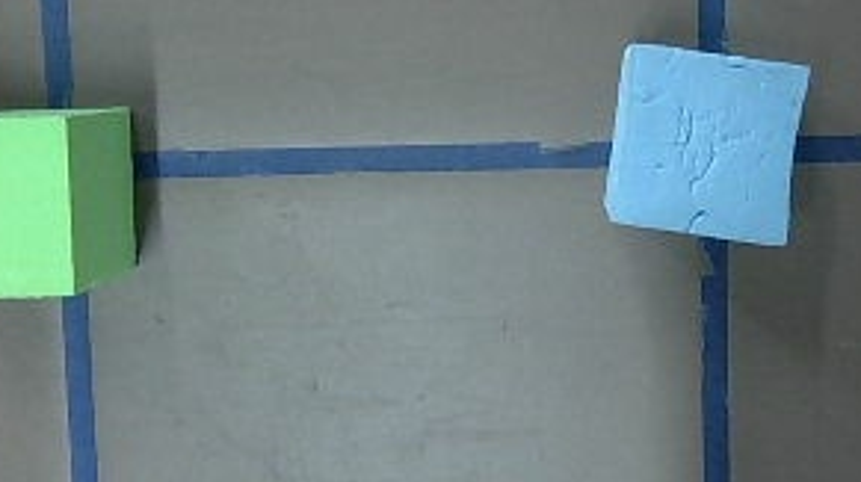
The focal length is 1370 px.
Operator: need width of the pale blue block at (705, 119)
Give it in inches.
Robot: 2.3 inches
